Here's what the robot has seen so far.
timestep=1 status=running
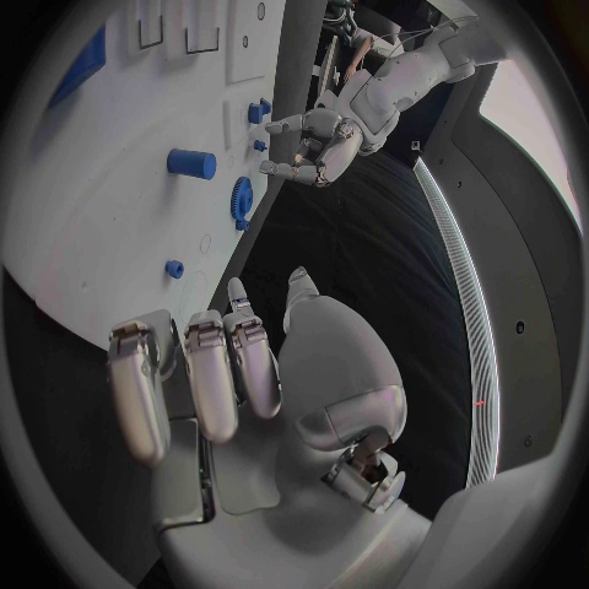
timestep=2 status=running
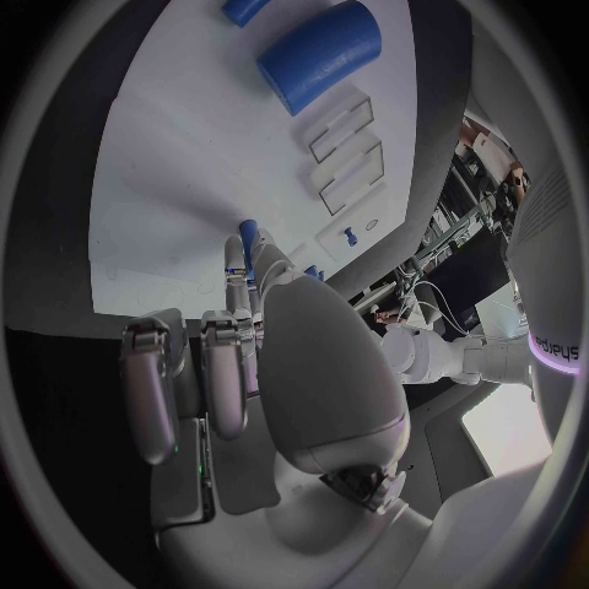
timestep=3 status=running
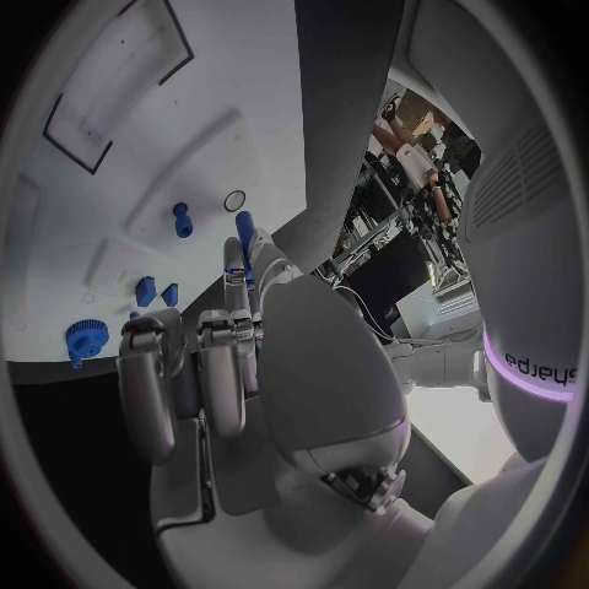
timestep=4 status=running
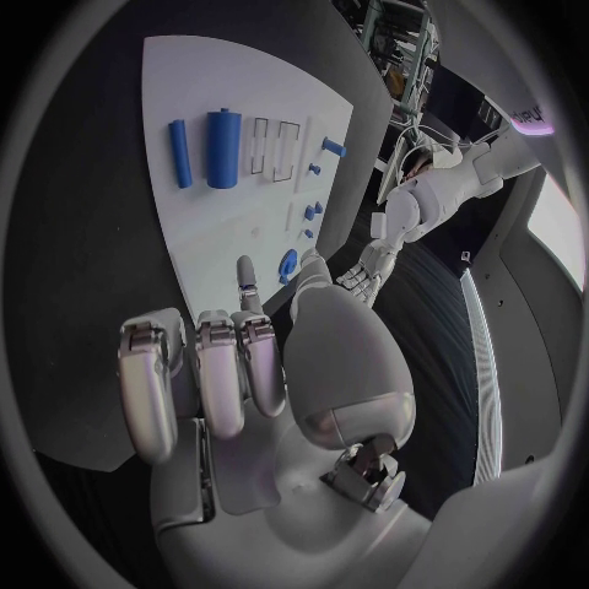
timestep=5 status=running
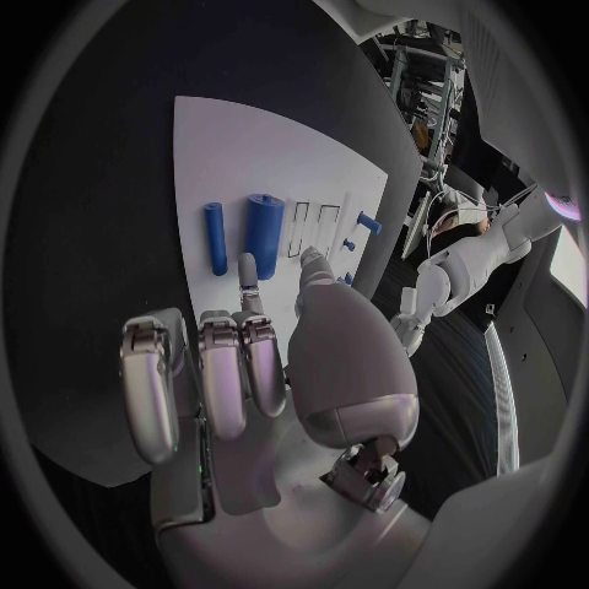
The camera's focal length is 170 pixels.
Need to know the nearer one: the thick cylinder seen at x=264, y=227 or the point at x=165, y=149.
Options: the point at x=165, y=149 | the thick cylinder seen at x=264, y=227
the point at x=165, y=149
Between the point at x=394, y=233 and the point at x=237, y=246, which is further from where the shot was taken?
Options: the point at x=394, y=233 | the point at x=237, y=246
the point at x=394, y=233
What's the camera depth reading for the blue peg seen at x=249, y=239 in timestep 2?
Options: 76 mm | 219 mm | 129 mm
129 mm
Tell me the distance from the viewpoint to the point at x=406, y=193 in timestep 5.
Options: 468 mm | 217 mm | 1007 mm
468 mm
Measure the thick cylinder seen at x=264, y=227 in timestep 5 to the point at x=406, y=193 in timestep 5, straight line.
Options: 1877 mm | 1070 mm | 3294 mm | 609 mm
609 mm
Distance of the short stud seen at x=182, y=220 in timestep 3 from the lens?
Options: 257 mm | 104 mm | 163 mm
104 mm
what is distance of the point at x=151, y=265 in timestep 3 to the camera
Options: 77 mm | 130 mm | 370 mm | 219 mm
130 mm
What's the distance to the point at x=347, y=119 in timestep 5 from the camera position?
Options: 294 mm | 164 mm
164 mm
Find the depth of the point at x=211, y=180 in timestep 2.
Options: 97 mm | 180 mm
97 mm
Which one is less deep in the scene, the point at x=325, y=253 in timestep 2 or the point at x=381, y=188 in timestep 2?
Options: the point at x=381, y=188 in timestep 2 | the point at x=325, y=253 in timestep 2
the point at x=381, y=188 in timestep 2
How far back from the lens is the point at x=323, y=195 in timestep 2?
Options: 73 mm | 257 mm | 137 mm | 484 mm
137 mm
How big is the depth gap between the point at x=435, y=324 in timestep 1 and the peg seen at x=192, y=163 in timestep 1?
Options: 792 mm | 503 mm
792 mm
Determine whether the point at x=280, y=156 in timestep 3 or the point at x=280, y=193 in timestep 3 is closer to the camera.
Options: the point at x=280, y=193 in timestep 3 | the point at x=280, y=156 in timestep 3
the point at x=280, y=156 in timestep 3
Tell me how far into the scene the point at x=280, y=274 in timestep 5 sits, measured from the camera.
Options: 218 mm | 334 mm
218 mm
